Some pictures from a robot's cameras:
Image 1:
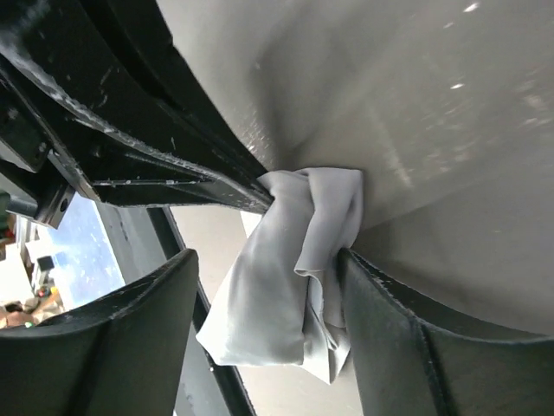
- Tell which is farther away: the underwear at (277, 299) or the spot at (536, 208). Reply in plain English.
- The underwear at (277, 299) sits farther back.
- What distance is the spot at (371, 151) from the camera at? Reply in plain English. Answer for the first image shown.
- Roughly 13.1 centimetres.
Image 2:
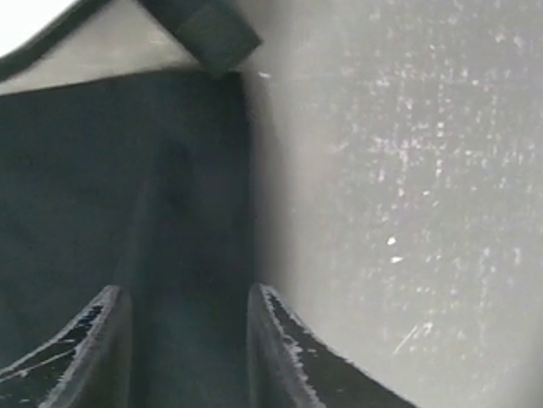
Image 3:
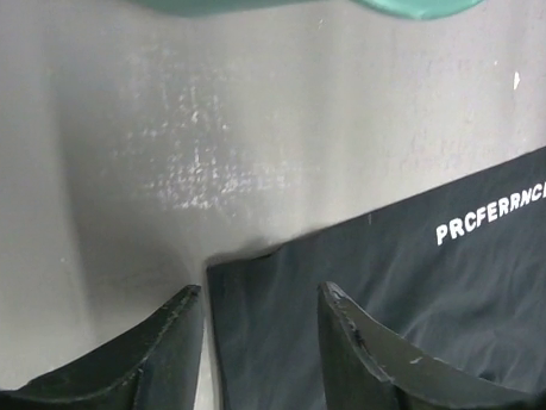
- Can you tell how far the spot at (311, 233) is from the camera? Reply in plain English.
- It's about 16.9 centimetres away.
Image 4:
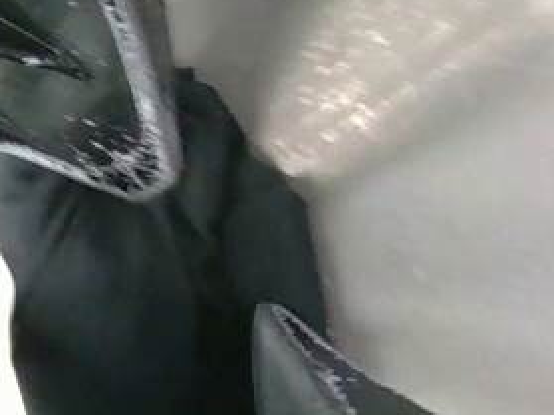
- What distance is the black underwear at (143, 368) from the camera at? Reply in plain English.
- Maybe 13.5 centimetres.
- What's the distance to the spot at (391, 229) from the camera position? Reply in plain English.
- Close to 14.5 centimetres.
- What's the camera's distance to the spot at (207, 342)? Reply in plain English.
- Around 14.1 centimetres.
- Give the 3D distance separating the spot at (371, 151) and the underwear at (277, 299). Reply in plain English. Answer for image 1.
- Just about 7.2 centimetres.
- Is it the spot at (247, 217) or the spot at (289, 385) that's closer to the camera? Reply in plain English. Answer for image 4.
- That would be the spot at (289, 385).
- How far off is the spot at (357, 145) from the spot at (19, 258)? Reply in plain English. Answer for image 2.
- About 9.5 centimetres, straight-line.
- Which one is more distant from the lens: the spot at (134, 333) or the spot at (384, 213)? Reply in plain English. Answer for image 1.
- The spot at (384, 213) sits farther back.
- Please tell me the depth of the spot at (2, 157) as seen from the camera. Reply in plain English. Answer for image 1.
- Somewhere near 10.0 centimetres.
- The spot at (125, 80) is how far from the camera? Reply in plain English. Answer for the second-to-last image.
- Looks like 12.6 centimetres.
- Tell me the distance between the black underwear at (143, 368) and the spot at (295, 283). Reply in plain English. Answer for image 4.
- Straight line: 3.3 centimetres.
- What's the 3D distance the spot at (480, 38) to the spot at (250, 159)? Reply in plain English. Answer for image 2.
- Close to 6.1 centimetres.
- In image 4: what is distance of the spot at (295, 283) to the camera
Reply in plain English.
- Depth: 14.9 centimetres.
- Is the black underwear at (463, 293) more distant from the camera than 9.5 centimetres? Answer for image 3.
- Yes.
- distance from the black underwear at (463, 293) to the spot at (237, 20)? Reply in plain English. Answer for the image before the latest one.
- Best guess: 16.2 centimetres.
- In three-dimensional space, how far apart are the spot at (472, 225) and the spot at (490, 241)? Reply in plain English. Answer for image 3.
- approx 1.8 centimetres
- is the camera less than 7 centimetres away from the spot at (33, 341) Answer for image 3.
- No.
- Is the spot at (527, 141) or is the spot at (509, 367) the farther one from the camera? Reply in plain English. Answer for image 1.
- It's the spot at (527, 141).
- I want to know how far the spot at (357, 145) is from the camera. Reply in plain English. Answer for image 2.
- Roughly 16.9 centimetres.
